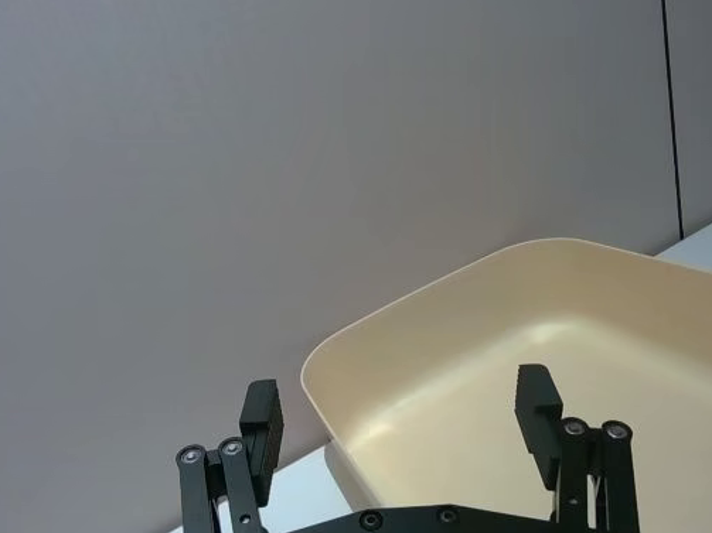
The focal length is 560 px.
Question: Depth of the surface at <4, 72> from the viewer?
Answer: 10.8 in.

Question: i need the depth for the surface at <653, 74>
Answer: 19.0 in.

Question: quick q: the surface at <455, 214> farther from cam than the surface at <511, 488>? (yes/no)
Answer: Yes.

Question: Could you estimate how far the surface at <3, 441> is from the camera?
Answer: 12.4 in.

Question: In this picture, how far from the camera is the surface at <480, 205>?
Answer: 16.9 in.

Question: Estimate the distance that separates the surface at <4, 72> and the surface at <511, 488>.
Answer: 13.6 in.

